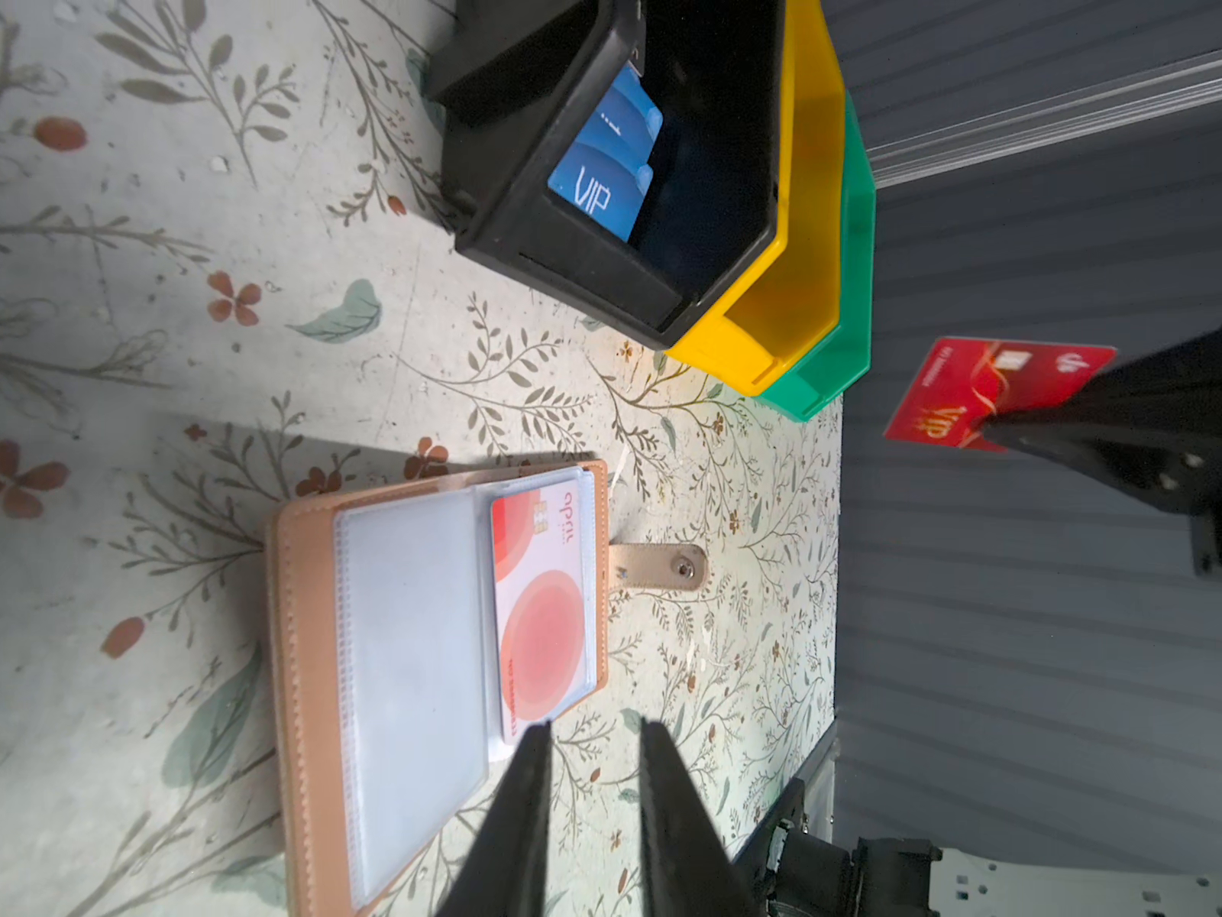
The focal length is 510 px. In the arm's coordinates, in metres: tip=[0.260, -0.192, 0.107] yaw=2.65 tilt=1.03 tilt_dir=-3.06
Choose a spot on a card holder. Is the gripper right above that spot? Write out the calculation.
Card holder: at (309, 635)
Where the gripper would land: (389, 670)
Offset right in the image ≈ -0.021 m
Offset up in the image ≈ 0.015 m
Image right, in the arm's axes = (cos(yaw), sin(yaw)) = (cos(2.65), sin(2.65)) = (-0.882, 0.472)
Image up, in the arm's axes = (-sin(yaw), cos(yaw)) = (-0.472, -0.882)
Move = offset right × image right + offset up × image up = -0.021 × (-0.882, 0.472) + 0.015 × (-0.472, -0.882) = (0.011, -0.023) m
Target = tip + move = (0.260, -0.192) + (0.011, -0.023) = (0.271, -0.215) m
Length of the move = √(0.011² + (-0.023)²) = 0.025 m
Lined up (within 0.02 m)? 0.025 ≥ 0.02, so no
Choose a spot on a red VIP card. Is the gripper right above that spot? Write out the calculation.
Red VIP card: at (955, 396)
Where the gripper would land: (389, 670)
Offset right in the image ≈ 0.193 m
Offset up in the image ≈ 0.076 m
Image right, in the arm's axes = (cos(yaw), sin(yaw)) = (cos(2.65), sin(2.65)) = (-0.882, 0.472)
Image up, in the arm's axes = (-sin(yaw), cos(yaw)) = (-0.472, -0.882)
Move = offset right × image right + offset up × image up = 0.193 × (-0.882, 0.472) + 0.076 × (-0.472, -0.882) = (-0.206, 0.024) m
Target = tip + move = (0.260, -0.192) + (-0.206, 0.024) = (0.054, -0.168) m
Length of the move = √((-0.206)² + 0.024²) = 0.207 m
Lined up (within 0.02 m)? 0.207 ≥ 0.02, so no
